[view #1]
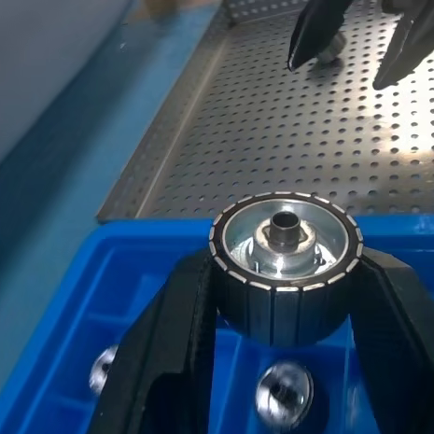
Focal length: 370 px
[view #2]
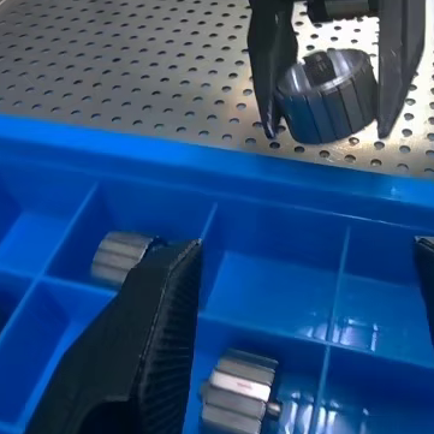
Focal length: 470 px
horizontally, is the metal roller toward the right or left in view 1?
right
